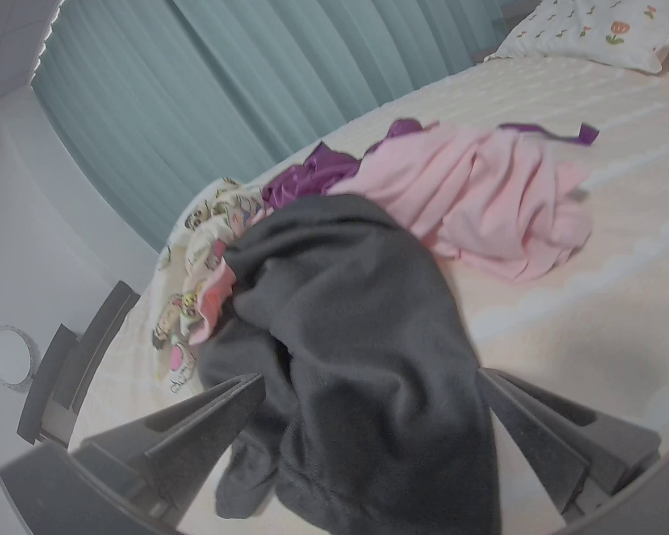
Query: how far is the spot at pixel [475, 428] from the spot at pixel [418, 71] in real life
Use centimeters. Number only.
Result: 140.4
Query: Is the spot at pixel [351, 184] at a shallower depth than the spot at pixel [462, 440]? Reply YES or NO.
Result: NO.
Query: How far off is the spot at pixel [365, 268] from whoever took this picture? Use centimeters. Number only.
Result: 12.2
Query: Checking: how far is the spot at pixel [252, 191] from my camera right now? Use centimeters. Number only.
Result: 29.3
Query: Guess how far the spot at pixel [475, 428] is from the lens. Use centimeters. Number only.
Result: 7.3
Query: Based on this photo, what's the distance between the spot at pixel [351, 184] and the spot at pixel [365, 268]? Use centimeters. Number only.
Result: 8.3
